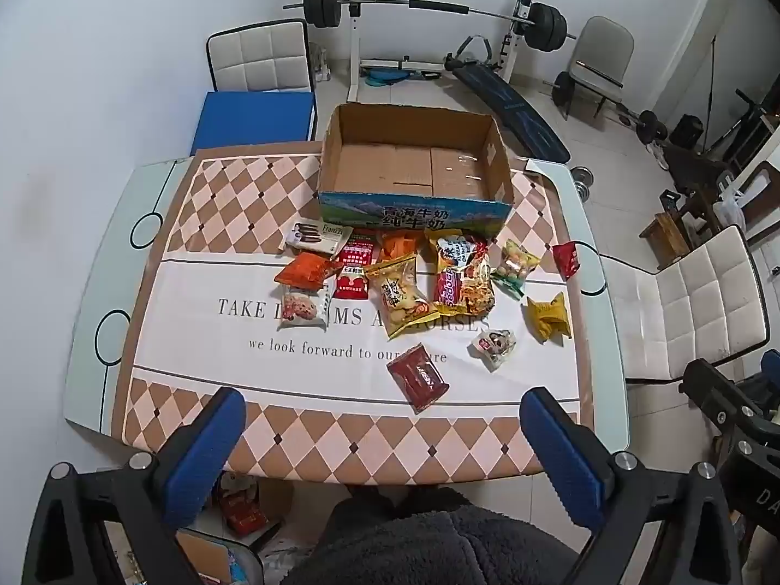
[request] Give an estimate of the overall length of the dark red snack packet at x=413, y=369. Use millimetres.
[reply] 92
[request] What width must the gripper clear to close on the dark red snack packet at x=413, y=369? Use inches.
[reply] 2.5
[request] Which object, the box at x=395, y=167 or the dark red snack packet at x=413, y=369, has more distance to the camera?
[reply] box
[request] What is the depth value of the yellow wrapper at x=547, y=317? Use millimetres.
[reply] 535
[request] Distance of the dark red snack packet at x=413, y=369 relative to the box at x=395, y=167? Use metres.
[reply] 0.432
